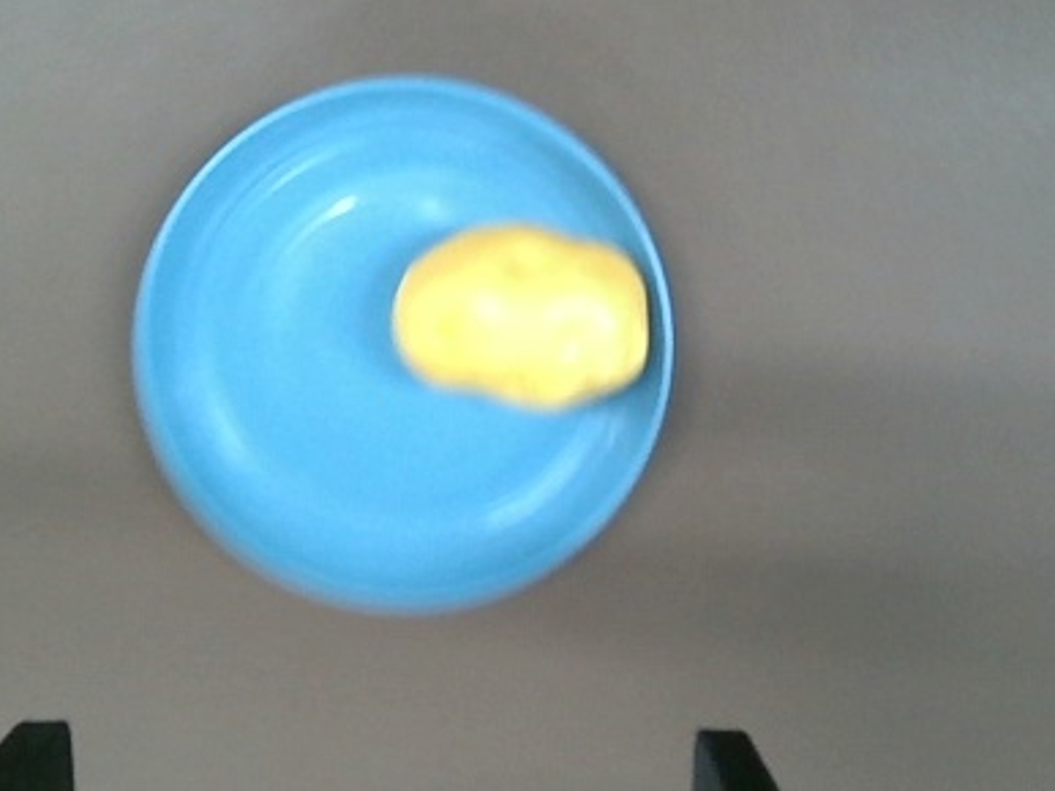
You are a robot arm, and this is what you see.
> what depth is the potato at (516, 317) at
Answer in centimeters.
Around 35.9 cm.
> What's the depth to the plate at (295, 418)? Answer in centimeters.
The camera is 40.8 cm from the plate at (295, 418).
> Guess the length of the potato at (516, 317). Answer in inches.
Probably 3.5 in.
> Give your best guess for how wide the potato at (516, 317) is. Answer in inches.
Somewhere near 2.5 in.
